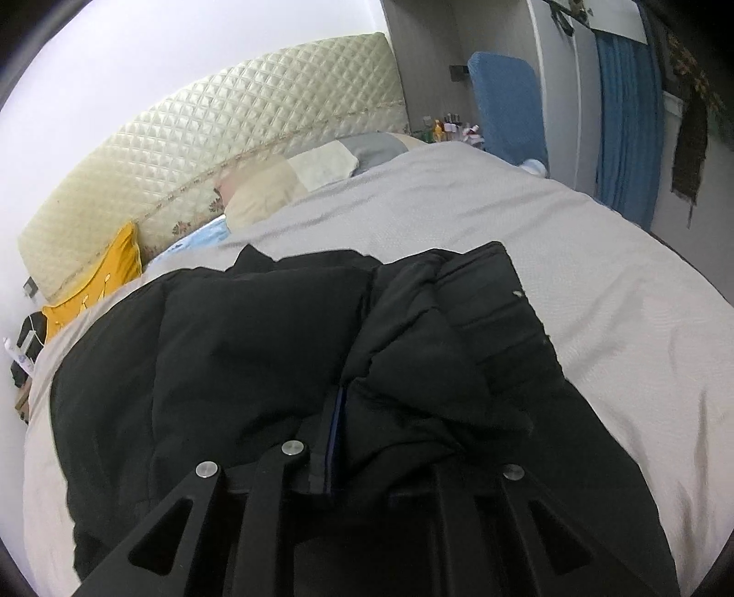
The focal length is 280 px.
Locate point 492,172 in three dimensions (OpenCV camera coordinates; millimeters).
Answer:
(300, -336, 537)

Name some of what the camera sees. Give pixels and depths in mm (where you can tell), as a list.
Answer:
- bunched black sleeve (431,340)
- quilted cream headboard (206,137): 691 mm
- yellow cushion (96,280)

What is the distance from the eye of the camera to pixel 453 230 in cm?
41.6

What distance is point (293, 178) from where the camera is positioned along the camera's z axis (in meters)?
0.679

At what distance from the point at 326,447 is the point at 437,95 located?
133.4 centimetres

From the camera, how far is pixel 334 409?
0.095m

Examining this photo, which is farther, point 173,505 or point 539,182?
point 539,182

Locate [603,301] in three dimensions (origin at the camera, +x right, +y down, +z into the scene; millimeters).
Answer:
(304, -22, 257)

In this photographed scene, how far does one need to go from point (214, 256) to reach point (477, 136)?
1.153 m

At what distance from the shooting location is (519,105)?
609mm

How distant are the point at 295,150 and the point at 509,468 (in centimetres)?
103.3

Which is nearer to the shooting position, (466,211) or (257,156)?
(466,211)

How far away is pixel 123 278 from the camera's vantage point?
2.050 ft

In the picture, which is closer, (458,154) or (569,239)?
(569,239)

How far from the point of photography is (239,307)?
0.128 meters

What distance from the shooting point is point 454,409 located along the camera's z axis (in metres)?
0.089

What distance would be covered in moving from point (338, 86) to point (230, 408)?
1.061 m

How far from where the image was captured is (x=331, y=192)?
60.4 cm
